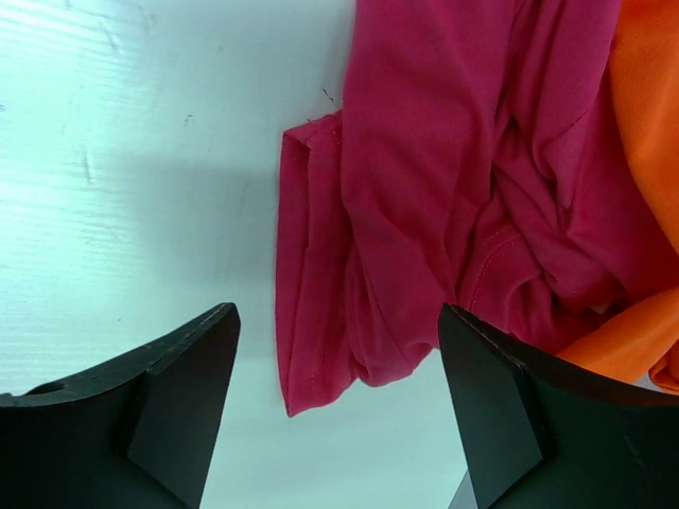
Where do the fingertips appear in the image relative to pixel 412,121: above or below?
below
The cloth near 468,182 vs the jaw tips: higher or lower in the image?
higher
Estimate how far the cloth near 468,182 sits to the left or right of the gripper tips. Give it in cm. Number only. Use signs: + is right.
5.6
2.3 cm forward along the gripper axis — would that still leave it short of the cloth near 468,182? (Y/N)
Y
